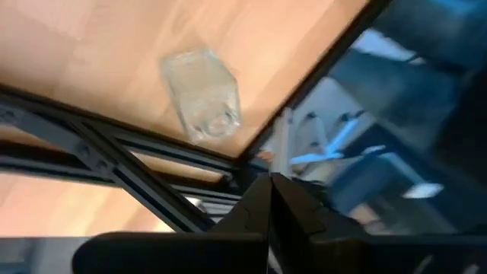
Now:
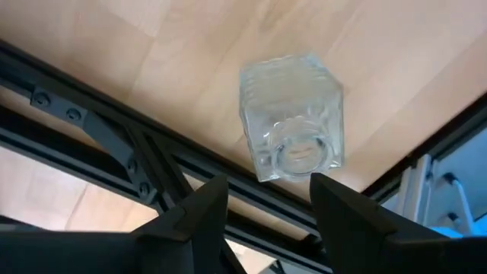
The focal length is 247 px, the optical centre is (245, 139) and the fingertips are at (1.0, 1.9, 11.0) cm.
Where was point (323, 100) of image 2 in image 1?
[225, 87]
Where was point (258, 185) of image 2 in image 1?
[184, 148]
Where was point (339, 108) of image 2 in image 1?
[235, 91]
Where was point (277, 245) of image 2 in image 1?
[201, 189]
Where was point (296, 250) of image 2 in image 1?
[216, 189]
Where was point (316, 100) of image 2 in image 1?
[221, 87]
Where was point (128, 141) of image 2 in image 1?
[73, 131]
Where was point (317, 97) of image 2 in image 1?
[221, 84]
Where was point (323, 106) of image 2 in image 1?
[225, 90]
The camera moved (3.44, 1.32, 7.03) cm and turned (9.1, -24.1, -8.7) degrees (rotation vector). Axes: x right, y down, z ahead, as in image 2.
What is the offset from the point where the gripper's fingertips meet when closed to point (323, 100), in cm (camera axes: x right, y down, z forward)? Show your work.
In image 1: (225, 87)
Lens distortion: small
With the camera's turn undone = (225, 87) rotated by (-9.1, 24.1, 8.7) degrees = (337, 131)
Disparity in y = 131 - 100 = 31 px
Pixels from centre = 131 - 139 = -8 px
Depth = (focal length × move down - pixels from centre × move ahead) / disparity = (247 × 1.32 - (-8) × 7.03) / 31 = (326.04 - (-56.24)) / 31 = 382.28 / 31 = 12.3 cm
Right of the camera = (x - centre x) × depth / focal length = (323 - 245) × 12.3 / 247 = 3.9 cm
Down from the camera = (y - centre y) × depth / focal length = (100 - 139) × 12.3 / 247 = -1.9 cm
From the fingertips = (right, down, depth) - fingertips = (3.9, -1.9, 12.3) - (1.0, 1.9, 11.0) = (2.9, -3.8, 1.3) cm
Would closing now pinch that exact spot? no
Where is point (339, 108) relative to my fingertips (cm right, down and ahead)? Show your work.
In image 1: (235, 91)
Lens distortion: small
With the camera's turn undone = (235, 91) rotated by (-9.1, 24.1, 8.7) degrees = (348, 136)
Disparity in y = 136 - 108 = 28 px
Pixels from centre = 136 - 139 = -3 px
Depth = (focal length × move down - pixels from centre × move ahead) / disparity = (247 × 1.32 - (-3) × 7.03) / 28 = (326.04 - (-21.09)) / 28 = 347.13 / 28 = 12.4 cm
Right of the camera = (x - centre x) × depth / focal length = (339 - 245) × 12.4 / 247 = 4.7 cm
Down from the camera = (y - centre y) × depth / focal length = (108 - 139) × 12.4 / 247 = -1.6 cm
From the fingertips = (right, down, depth) - fingertips = (4.7, -1.6, 12.4) - (1.0, 1.9, 11.0) = (3.7, -3.5, 1.4) cm
Would closing now pinch that exact spot? no
